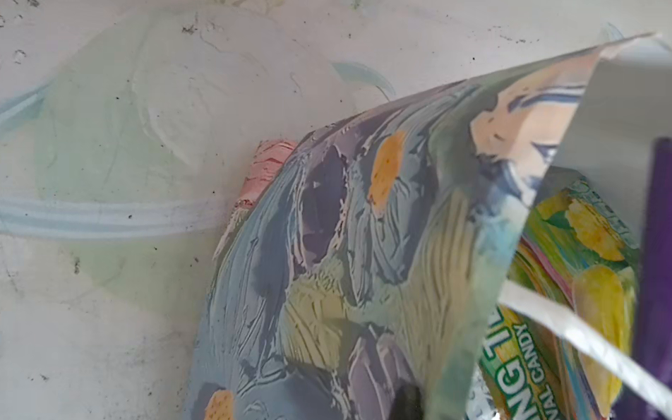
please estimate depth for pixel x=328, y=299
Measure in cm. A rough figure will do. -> 14
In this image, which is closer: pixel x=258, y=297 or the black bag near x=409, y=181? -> Black bag not visible
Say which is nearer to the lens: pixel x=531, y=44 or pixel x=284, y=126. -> pixel x=284, y=126
